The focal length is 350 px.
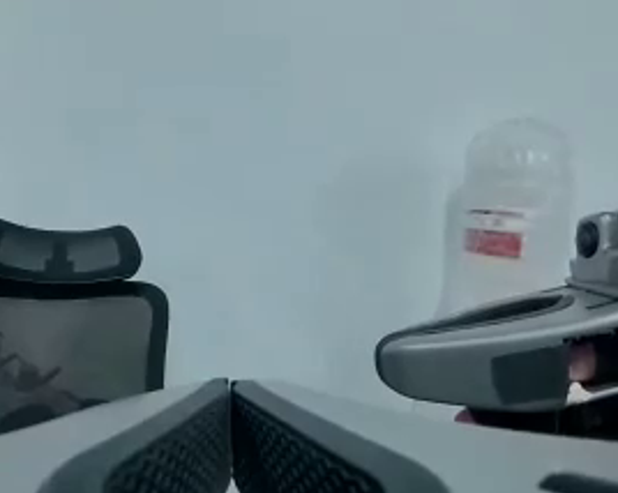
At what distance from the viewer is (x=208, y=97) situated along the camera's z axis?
965 millimetres

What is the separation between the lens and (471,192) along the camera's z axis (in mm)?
833

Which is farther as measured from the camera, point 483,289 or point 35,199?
point 35,199

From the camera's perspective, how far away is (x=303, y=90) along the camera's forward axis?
37.66 inches

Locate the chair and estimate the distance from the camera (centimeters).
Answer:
(54, 321), 62.9 centimeters

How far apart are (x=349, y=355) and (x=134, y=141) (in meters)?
0.941

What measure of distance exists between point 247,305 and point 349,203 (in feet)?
1.363

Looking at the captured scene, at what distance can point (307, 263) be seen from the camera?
1004 mm

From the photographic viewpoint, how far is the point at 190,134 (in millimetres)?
979

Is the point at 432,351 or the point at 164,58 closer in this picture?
the point at 432,351

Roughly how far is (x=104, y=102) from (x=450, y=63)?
110.6cm

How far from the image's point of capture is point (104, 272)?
664 millimetres

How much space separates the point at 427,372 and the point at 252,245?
2.952 ft

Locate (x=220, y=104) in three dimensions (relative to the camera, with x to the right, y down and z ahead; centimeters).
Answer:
(-25.5, -42.9, 96.7)

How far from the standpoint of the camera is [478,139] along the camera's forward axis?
0.812 meters

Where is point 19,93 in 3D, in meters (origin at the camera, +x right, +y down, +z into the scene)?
(-1.115, -0.603, 0.979)

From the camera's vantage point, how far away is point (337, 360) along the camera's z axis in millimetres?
1024

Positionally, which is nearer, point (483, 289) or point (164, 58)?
point (483, 289)
